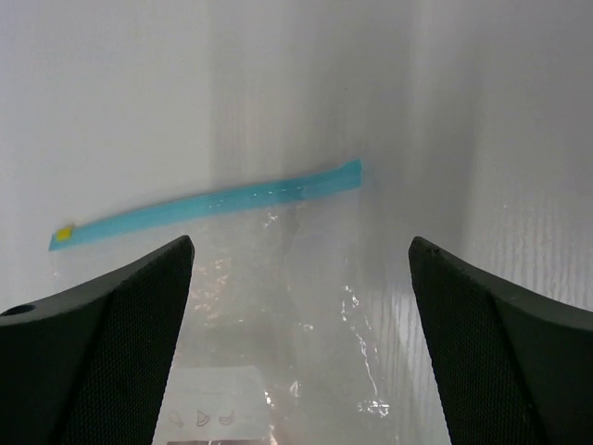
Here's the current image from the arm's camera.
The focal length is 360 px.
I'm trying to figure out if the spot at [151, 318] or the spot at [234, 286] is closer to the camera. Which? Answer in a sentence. The spot at [151, 318] and the spot at [234, 286] differ in depth, and the closer of them is the spot at [151, 318].
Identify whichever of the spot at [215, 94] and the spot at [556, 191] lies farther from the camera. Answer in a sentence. Comparing the spot at [556, 191] and the spot at [215, 94], the more distant object is the spot at [215, 94].
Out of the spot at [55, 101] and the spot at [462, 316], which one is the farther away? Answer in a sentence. Of the spot at [55, 101] and the spot at [462, 316], the more distant from the viewpoint is the spot at [55, 101].
